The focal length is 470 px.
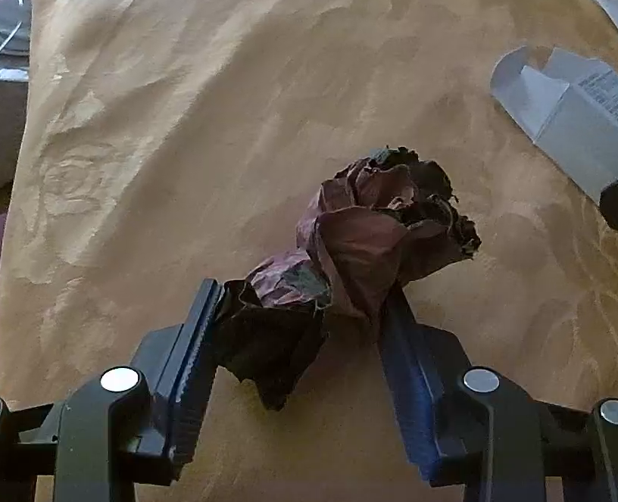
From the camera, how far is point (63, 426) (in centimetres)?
6.7

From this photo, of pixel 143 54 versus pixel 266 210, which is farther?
pixel 143 54

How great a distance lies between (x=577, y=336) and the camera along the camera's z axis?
129 millimetres

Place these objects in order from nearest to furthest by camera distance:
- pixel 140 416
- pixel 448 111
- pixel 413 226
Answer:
pixel 140 416 < pixel 413 226 < pixel 448 111

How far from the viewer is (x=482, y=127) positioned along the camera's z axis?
16.9cm

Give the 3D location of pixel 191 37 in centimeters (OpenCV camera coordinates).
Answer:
(-5.3, -9.5, 19.1)

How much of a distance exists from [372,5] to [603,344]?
18.2 centimetres

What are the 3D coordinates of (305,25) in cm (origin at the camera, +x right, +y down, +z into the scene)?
(-0.1, -10.3, 19.6)

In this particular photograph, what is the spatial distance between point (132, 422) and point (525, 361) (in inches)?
4.22

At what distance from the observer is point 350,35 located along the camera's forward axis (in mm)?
193

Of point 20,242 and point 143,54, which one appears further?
point 143,54

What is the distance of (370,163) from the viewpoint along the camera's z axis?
0.114 m

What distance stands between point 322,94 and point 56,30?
0.156m

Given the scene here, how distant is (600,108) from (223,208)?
13.6 centimetres

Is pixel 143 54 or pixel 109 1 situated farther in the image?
pixel 109 1

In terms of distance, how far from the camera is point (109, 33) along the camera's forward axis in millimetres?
193

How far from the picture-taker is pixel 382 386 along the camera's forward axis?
12.3cm

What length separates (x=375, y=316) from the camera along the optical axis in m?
0.103

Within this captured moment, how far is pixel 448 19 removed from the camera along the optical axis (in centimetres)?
20.3

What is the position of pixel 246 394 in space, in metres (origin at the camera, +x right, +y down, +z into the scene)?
(-0.016, 0.039, 0.121)

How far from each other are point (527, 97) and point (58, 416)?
0.589ft

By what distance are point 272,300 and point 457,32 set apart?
0.556 ft

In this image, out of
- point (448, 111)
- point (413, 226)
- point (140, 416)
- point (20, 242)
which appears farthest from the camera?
point (448, 111)
